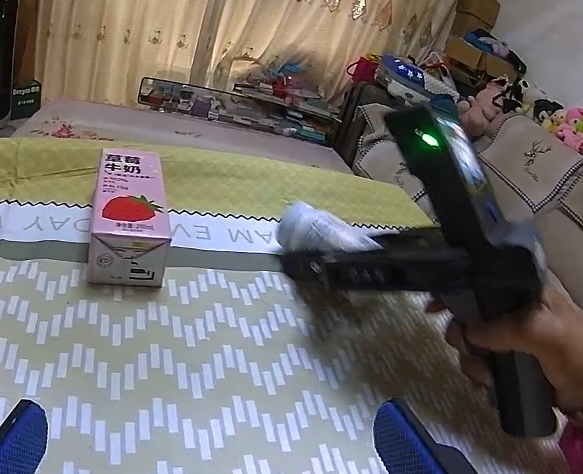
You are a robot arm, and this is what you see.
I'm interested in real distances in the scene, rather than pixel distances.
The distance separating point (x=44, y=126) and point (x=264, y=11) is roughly 1.638 metres.
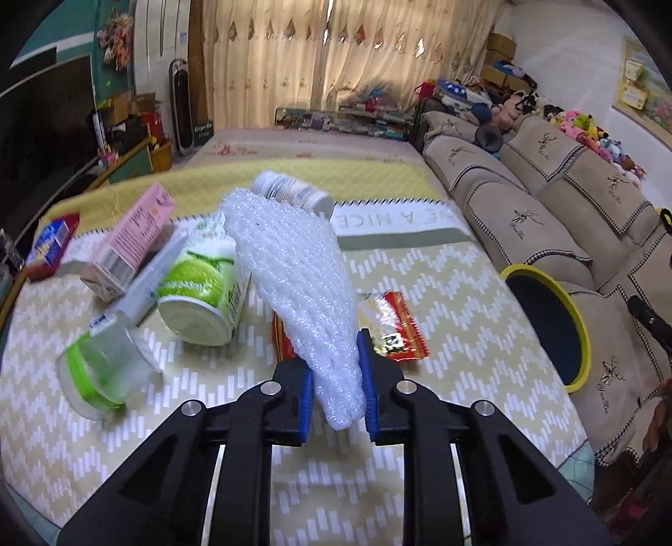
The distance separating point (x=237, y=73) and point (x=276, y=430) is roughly 2.840 metres.
